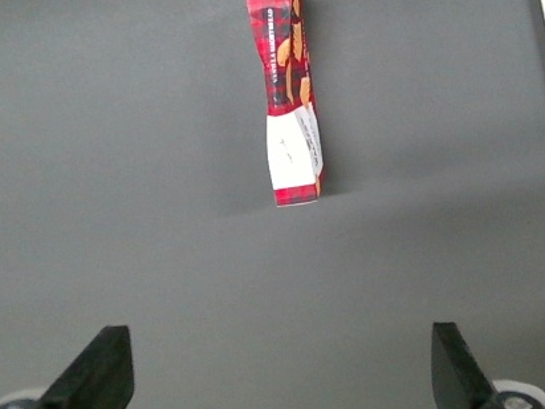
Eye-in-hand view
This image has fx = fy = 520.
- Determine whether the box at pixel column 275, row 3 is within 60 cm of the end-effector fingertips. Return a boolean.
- true
